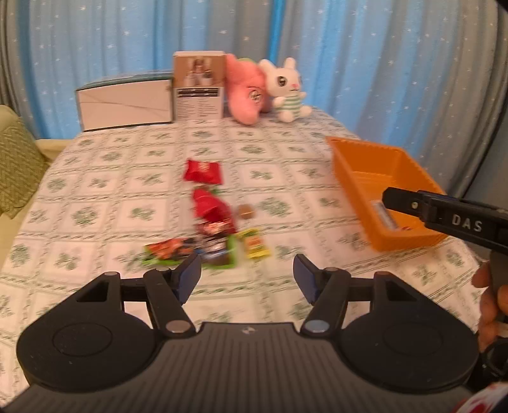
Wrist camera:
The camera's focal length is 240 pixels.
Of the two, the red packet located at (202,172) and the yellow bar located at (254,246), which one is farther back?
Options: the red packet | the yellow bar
the red packet
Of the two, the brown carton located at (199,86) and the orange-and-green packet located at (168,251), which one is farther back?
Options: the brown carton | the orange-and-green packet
the brown carton
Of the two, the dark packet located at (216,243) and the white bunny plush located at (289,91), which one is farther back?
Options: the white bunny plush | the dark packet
the white bunny plush
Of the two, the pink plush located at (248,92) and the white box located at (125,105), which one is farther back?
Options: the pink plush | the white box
the pink plush
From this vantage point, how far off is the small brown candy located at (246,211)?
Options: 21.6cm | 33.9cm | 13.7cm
33.9cm
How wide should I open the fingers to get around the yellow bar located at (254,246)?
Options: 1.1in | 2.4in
1.1in
